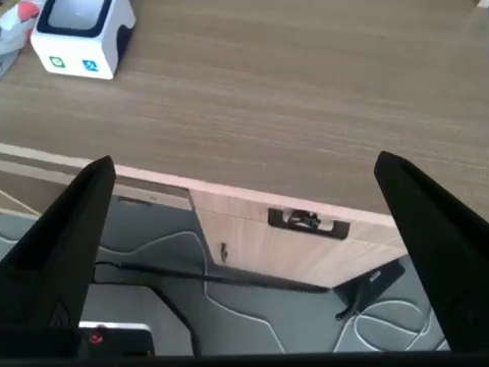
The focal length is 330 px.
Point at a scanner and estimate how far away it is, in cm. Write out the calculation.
Position in the image: (84, 38)
Opposite edges: (29, 39), (130, 39)
Span in pixels = 130 - 29 = 101 px
True span ~ 12.6 cm
Distance = focal length * true span / span in pixels = 330 * 12.6 / 101 = 41.2 cm
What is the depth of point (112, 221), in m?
1.11
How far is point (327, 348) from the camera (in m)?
0.95
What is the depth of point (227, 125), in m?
0.41
